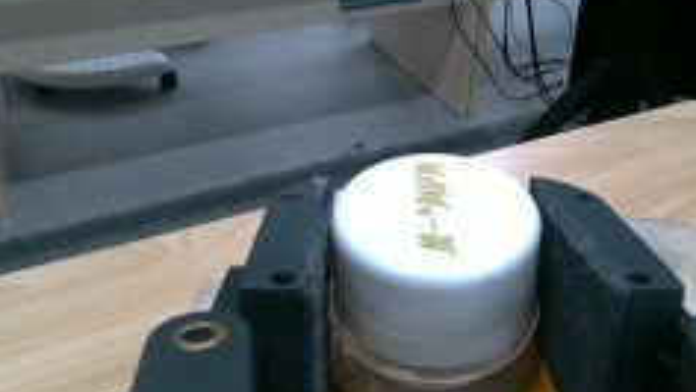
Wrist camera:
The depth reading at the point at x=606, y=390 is 2.8 inches.
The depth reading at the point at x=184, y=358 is 2.5 inches.
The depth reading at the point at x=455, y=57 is 68.2 inches.
